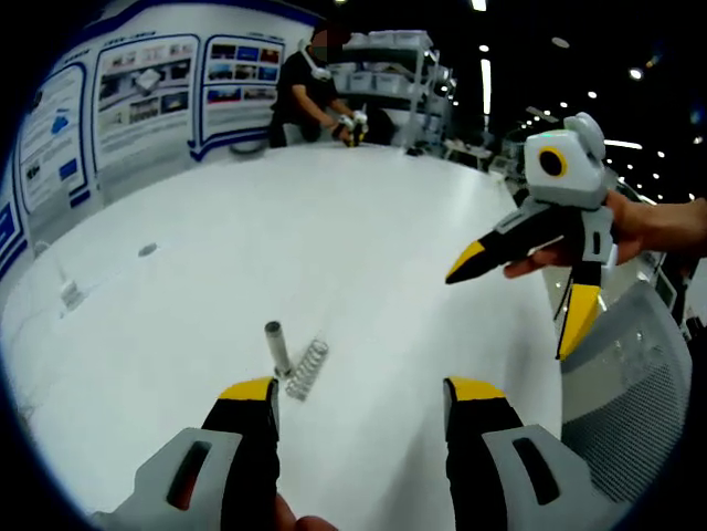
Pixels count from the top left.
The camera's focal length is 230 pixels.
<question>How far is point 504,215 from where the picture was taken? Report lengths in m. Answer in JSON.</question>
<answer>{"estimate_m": 0.589}</answer>
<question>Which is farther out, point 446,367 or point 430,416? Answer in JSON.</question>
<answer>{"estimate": "point 446,367"}</answer>
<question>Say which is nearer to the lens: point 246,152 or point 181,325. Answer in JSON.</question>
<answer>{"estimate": "point 181,325"}</answer>
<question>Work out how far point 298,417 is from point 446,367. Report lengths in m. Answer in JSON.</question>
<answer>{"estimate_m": 0.134}</answer>
